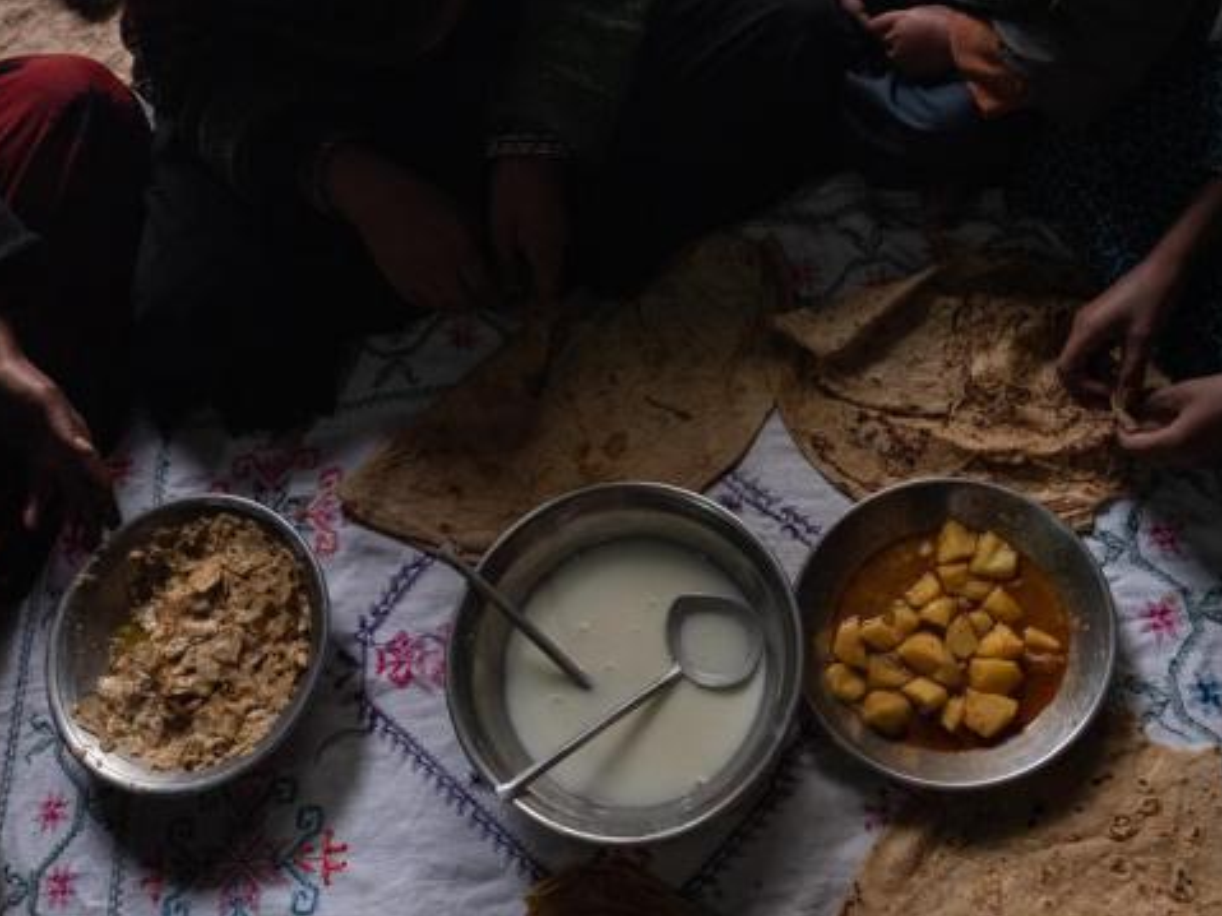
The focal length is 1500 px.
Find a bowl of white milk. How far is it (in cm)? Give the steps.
Location: (623, 651)
Opposite edges: (608, 843), (641, 483)
Apparent span = sqrt((641 - 608)^2 + (843 - 483)^2) = 362 px
True span ≈ 24.4 cm
Depth = focal length * true span / apparent span = 1500 * 24.4 / 362 = 101.1 cm
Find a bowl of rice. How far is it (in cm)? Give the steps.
Location: (187, 646)
Opposite edges: (98, 776), (276, 514)
Apparent span = sqrt((276 - 98)^2 + (776 - 514)^2) = 317 px
True span ≈ 22.1 cm
Depth = focal length * true span / apparent span = 1500 * 22.1 / 317 = 104.6 cm
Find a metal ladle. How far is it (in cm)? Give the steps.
Location: (669, 677)
Opposite edges: (498, 797), (753, 611)
Apparent span = sqrt((753 - 498)^2 + (797 - 611)^2) = 316 px
True span ≈ 21.0 cm
Depth = focal length * true span / apparent span = 1500 * 21.0 / 316 = 99.7 cm
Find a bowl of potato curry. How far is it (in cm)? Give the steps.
Location: (955, 634)
Opposite edges: (812, 554), (1098, 710)
Apparent span = sqrt((1098 - 812)^2 + (710 - 554)^2) = 326 px
True span ≈ 21.7 cm
Depth = focal length * true span / apparent span = 1500 * 21.7 / 326 = 99.8 cm
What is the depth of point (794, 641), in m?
0.98
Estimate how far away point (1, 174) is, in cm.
111.7
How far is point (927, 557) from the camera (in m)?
1.03
